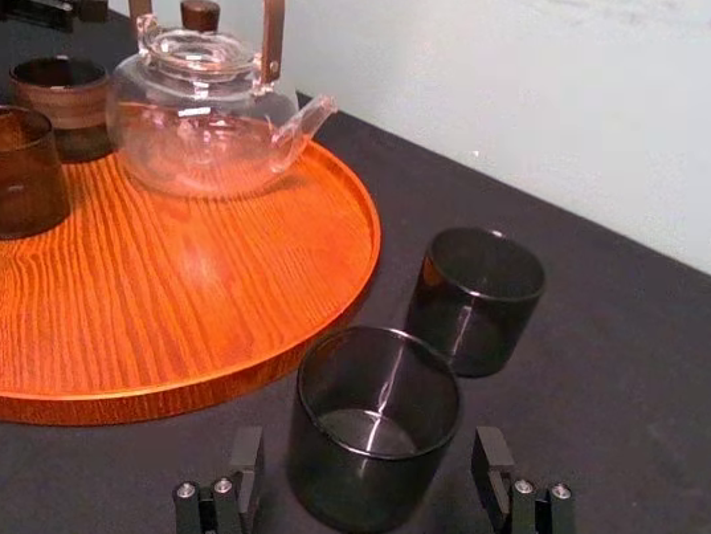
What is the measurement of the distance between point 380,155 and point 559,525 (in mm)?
409

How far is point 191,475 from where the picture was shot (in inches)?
8.63

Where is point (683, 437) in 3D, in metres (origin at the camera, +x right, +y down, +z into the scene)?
(0.178, 0.093, 0.278)

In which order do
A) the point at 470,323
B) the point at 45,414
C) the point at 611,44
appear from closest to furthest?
the point at 45,414
the point at 470,323
the point at 611,44

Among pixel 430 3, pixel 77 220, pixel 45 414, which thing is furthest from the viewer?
pixel 430 3

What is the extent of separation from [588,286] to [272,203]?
0.798 ft

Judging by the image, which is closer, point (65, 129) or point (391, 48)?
point (65, 129)

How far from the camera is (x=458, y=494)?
0.755 feet

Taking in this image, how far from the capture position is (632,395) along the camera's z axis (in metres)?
0.299

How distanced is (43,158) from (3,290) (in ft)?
0.269

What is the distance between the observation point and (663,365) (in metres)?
0.325

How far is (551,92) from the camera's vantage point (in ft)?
1.494

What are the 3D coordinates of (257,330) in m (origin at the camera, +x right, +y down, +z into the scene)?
(-0.055, 0.036, 0.291)

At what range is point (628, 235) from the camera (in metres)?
0.464

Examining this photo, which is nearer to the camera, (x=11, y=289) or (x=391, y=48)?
(x=11, y=289)

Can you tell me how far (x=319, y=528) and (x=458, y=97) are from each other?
0.420 metres

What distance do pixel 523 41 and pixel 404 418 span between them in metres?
0.357

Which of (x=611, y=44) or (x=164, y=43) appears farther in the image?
(x=611, y=44)

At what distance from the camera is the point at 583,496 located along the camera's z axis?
0.788ft

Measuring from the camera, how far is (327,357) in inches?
8.96

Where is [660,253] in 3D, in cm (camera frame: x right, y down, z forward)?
(25.6, -1.1, 43.8)

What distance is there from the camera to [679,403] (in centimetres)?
30.0
